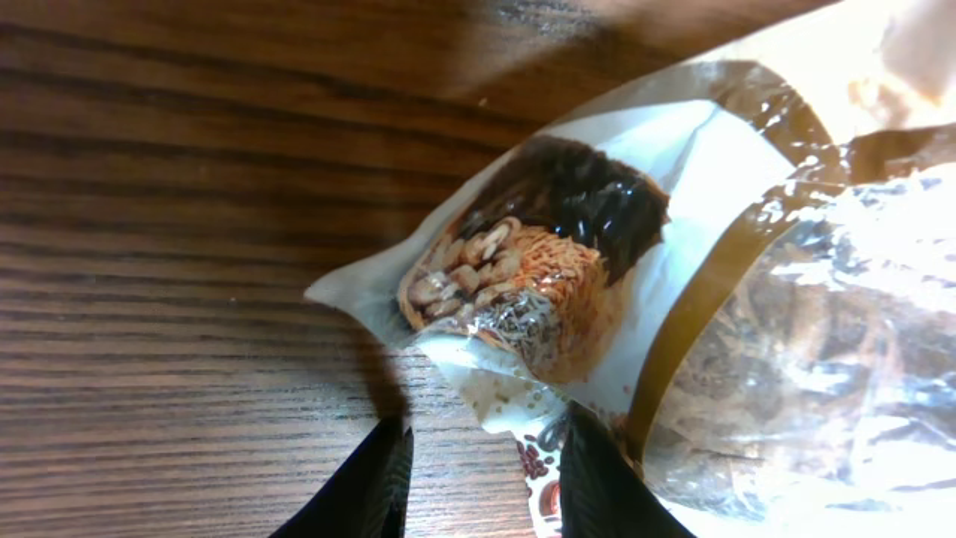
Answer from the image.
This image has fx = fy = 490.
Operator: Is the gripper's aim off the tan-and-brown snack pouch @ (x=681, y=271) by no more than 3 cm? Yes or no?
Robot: No.
